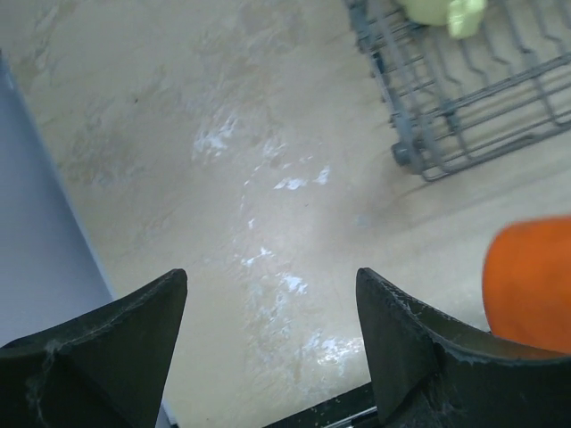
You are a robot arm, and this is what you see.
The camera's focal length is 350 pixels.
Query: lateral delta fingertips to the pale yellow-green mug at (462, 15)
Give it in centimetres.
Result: right by 16.5
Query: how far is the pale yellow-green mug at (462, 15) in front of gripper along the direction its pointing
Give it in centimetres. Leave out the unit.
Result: 25.9
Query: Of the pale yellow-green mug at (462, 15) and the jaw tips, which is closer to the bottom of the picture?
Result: the jaw tips
